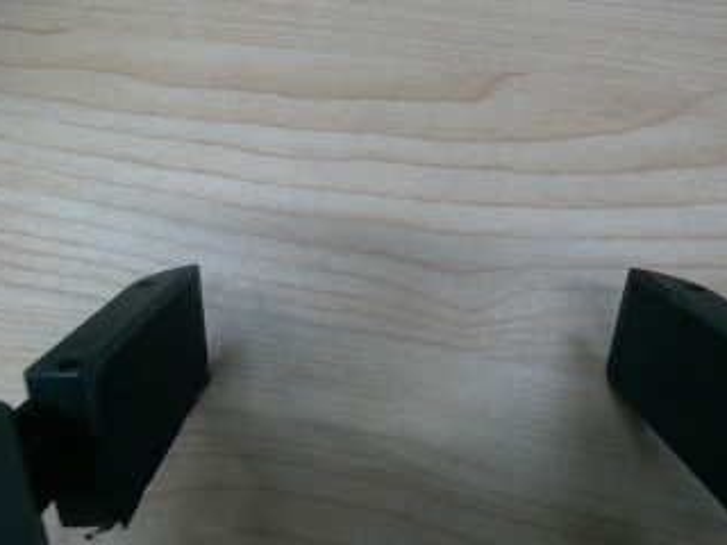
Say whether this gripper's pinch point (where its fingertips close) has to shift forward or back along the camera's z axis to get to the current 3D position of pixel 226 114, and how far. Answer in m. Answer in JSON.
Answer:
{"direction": "forward", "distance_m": 0.021}

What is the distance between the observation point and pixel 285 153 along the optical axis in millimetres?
127

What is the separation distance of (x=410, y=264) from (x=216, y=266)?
4.4 centimetres

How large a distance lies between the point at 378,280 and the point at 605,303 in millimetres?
50

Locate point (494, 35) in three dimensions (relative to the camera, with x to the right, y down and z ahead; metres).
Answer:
(0.039, -0.072, 0.148)

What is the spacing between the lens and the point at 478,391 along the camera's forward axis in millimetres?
99

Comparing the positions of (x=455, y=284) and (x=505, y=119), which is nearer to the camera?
(x=455, y=284)

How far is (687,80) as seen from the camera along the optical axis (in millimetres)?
140

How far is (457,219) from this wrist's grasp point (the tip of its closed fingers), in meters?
0.025

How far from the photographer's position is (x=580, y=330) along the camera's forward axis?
10.6cm

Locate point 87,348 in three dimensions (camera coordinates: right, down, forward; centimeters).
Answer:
(-3.4, 0.9, 6.1)

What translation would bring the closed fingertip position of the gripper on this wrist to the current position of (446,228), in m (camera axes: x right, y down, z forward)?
(0.012, -0.017, 0.005)

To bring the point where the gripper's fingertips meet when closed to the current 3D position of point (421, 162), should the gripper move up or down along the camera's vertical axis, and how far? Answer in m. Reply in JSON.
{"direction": "up", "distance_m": 0.035}

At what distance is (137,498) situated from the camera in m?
0.067

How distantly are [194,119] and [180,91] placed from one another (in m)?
0.012

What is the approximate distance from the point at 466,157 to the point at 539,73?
0.128ft

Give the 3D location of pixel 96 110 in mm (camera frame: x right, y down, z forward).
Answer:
(-73, -45, 134)

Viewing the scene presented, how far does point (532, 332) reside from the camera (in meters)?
0.105

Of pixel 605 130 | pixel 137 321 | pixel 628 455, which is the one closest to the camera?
pixel 137 321

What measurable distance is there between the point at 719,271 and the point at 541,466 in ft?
0.207

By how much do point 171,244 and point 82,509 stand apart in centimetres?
6.5

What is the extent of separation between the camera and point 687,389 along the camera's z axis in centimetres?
7.3

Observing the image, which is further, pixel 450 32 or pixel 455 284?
pixel 450 32

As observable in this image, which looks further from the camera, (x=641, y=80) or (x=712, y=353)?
(x=641, y=80)

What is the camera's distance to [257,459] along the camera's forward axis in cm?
9.3

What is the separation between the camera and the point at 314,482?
0.300ft

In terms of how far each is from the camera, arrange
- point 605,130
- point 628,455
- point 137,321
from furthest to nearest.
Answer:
point 605,130, point 628,455, point 137,321
